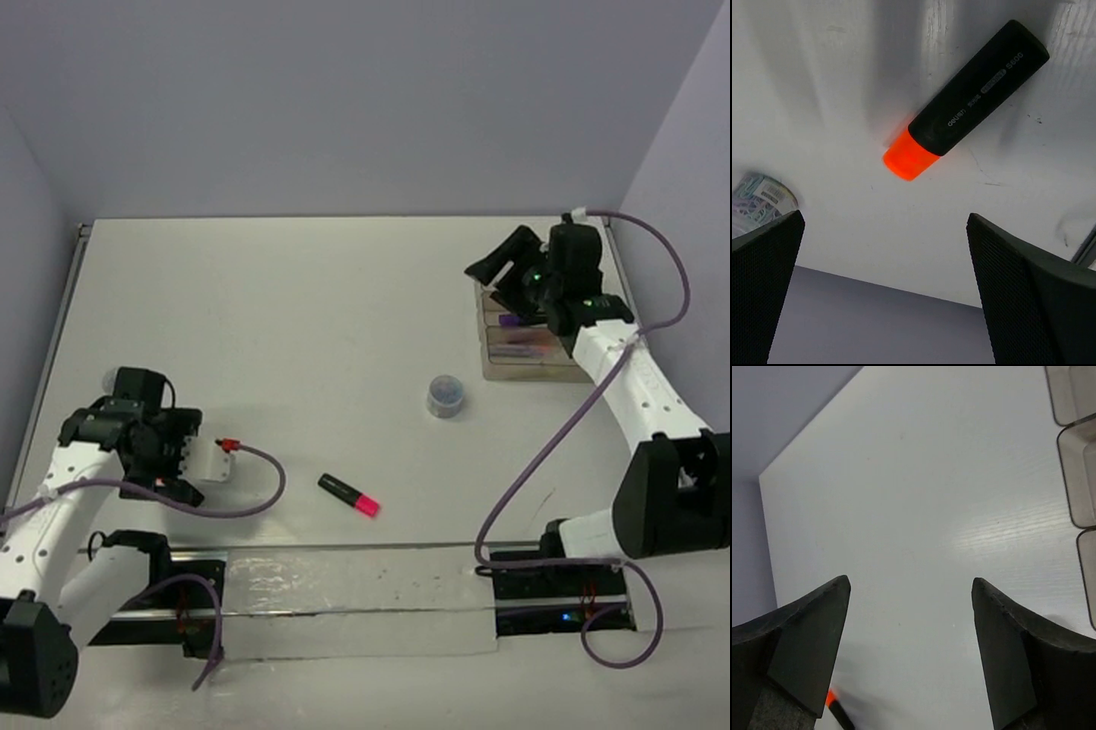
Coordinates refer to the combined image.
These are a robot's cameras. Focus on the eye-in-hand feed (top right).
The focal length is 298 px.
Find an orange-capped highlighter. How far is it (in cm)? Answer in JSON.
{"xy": [965, 99], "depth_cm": 14.4}
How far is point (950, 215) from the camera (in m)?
0.23
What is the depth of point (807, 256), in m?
0.37
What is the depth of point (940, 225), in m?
0.25
